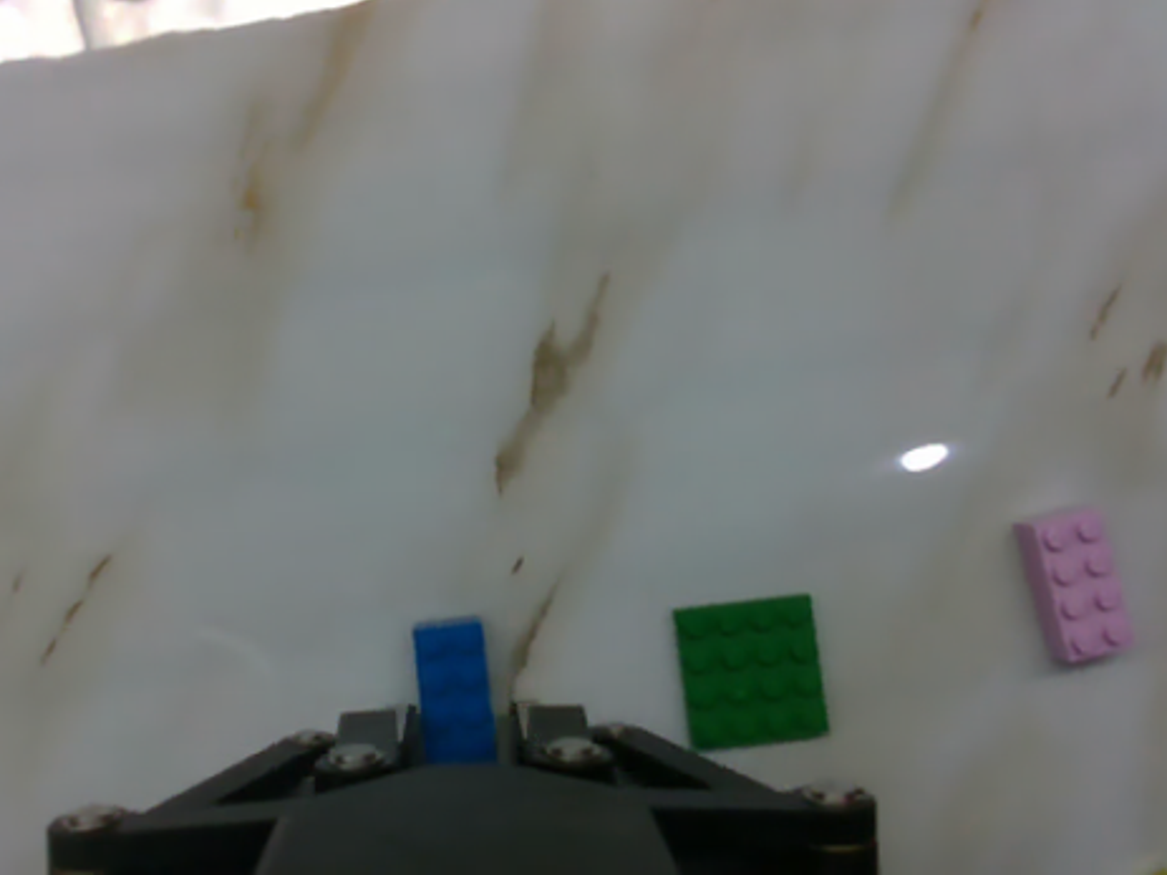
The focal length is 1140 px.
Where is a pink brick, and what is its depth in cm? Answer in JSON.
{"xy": [1075, 586], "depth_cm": 26.0}
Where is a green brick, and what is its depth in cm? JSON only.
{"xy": [754, 669], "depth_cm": 26.3}
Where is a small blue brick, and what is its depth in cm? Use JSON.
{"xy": [454, 687], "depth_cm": 25.3}
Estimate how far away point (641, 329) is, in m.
0.267
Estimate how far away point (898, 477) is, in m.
0.268
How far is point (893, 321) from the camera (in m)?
0.269
